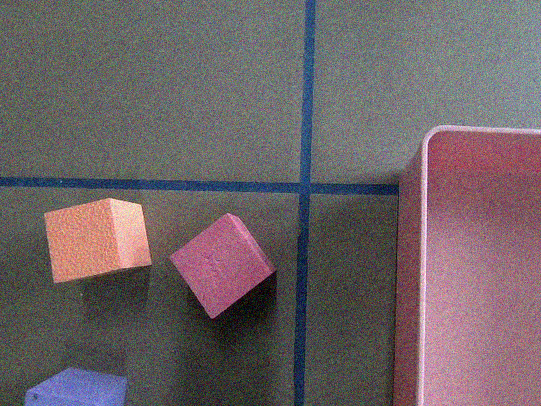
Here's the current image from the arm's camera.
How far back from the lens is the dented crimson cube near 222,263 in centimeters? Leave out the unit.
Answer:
31
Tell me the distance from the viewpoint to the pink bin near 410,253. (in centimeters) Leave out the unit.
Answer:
30
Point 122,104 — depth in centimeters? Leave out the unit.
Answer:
40
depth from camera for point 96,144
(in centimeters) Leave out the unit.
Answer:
39
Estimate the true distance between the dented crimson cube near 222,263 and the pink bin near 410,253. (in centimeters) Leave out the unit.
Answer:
15
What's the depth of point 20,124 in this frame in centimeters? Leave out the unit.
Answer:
40
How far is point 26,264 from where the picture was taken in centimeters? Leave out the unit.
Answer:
39
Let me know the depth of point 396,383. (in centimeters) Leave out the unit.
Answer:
33
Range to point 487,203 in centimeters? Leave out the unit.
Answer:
35
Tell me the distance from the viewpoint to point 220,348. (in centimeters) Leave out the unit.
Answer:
36
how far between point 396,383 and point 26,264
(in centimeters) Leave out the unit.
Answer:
37
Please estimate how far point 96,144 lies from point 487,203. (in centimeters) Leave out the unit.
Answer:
38
